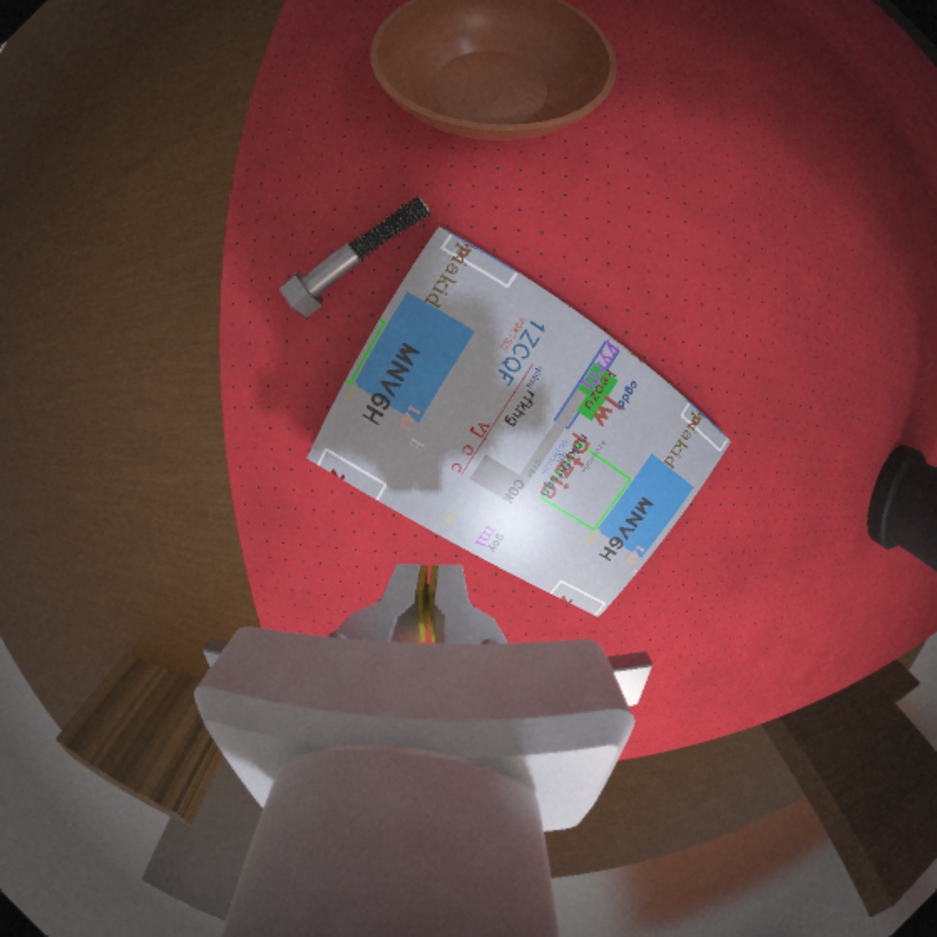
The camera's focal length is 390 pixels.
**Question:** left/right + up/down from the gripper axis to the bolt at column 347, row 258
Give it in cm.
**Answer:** Left: 3.7 cm / up: 12.2 cm

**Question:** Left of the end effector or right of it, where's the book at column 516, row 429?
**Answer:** Right

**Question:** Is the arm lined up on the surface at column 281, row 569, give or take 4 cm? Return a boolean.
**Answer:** False

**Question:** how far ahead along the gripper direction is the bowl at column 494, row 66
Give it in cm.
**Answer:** Around 5.6 cm

